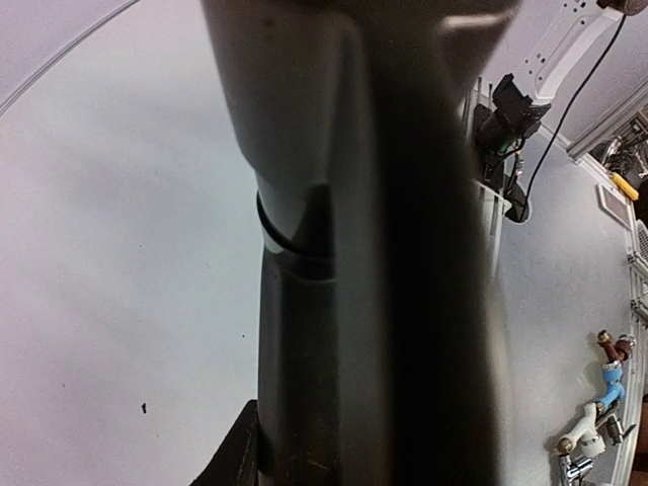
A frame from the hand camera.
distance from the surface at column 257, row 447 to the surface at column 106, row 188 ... 16.1 inches
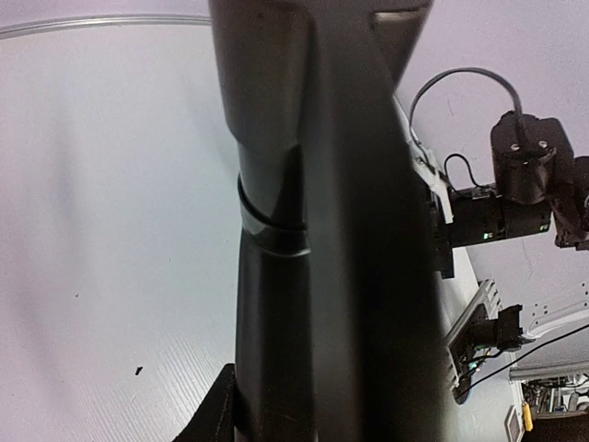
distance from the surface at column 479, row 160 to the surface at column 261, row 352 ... 30.1 inches
